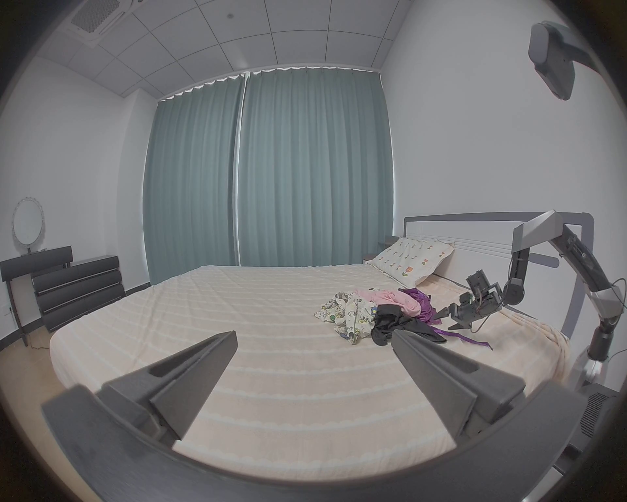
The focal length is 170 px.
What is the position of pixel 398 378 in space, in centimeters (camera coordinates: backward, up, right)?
(-33.3, -31.8, 21.5)

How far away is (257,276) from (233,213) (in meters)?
0.942

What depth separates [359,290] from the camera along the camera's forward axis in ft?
2.614

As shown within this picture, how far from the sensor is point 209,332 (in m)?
0.518

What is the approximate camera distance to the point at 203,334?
503 mm

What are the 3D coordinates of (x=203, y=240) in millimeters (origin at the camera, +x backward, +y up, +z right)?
(-1827, 126, -1320)

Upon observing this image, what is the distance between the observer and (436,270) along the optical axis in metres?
1.066

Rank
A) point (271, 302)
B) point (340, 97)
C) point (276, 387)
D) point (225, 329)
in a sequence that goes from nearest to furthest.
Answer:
1. point (276, 387)
2. point (225, 329)
3. point (271, 302)
4. point (340, 97)

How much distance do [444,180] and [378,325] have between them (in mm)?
1099

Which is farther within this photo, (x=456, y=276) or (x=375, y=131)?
(x=375, y=131)

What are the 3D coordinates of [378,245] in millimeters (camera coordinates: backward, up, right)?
(-1908, 65, 773)

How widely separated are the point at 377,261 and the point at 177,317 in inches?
56.31

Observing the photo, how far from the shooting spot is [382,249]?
1.856m

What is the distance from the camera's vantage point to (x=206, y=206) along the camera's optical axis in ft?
5.806

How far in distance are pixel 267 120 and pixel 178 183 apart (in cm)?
134.9

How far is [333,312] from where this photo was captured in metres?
0.626

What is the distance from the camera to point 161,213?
5.788 ft

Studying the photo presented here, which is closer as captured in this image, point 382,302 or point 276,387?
point 276,387

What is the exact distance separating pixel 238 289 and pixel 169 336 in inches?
20.38

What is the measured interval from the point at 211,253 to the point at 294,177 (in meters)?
1.310

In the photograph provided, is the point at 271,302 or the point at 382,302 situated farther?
the point at 271,302

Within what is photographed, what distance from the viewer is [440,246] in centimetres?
94.9

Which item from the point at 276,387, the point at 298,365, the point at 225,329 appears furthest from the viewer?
the point at 225,329
